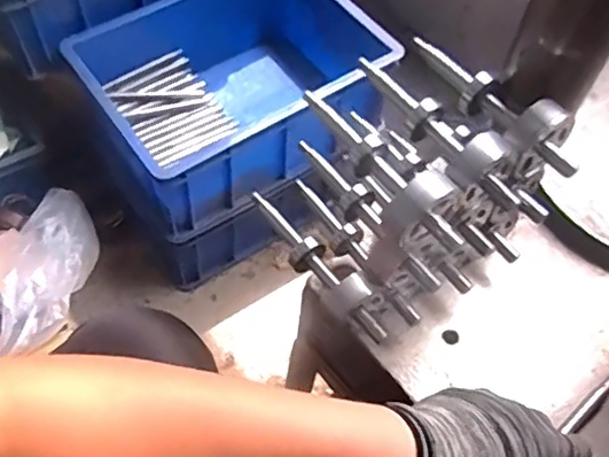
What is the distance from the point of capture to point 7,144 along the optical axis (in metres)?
1.03

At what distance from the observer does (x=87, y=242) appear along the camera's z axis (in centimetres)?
91.9

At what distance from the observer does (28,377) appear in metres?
0.33

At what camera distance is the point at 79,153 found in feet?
3.40

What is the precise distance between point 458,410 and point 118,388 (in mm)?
221

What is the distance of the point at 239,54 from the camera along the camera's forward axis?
1159 millimetres

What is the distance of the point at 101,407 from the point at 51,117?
784 mm

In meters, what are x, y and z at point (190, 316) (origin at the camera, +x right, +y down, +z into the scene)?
(-0.183, 0.143, 1.023)

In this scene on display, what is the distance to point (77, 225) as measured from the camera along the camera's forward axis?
0.92m

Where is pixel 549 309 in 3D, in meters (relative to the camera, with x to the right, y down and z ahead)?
(0.210, 0.074, 0.582)

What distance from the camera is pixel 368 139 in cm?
46.7

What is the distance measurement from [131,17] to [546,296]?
0.72 m

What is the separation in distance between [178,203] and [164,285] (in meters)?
0.21

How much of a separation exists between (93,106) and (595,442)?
2.682 feet

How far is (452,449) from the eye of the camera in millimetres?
390

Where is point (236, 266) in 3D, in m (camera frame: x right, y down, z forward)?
(-0.115, 0.070, 1.089)

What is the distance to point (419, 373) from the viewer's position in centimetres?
52.8
